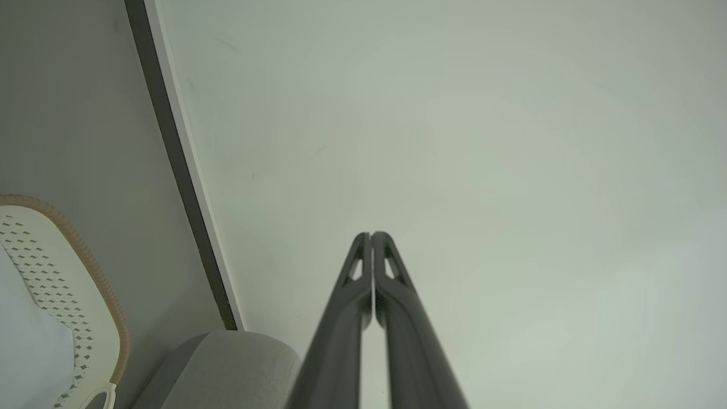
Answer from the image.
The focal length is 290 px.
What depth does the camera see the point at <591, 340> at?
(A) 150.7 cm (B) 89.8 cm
B
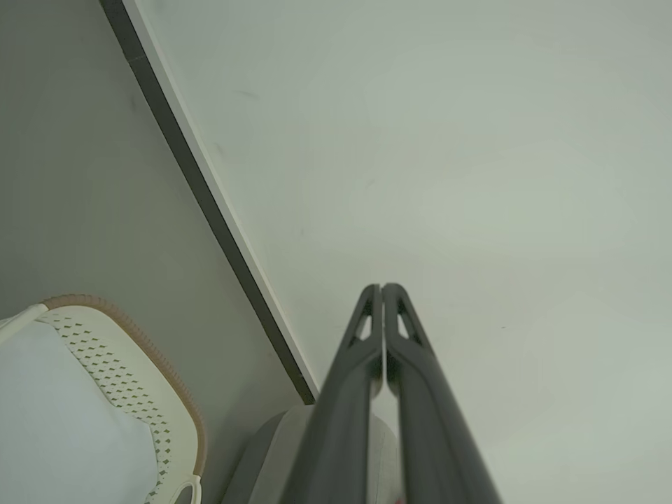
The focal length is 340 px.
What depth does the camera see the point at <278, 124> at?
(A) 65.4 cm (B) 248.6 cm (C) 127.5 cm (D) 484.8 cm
A
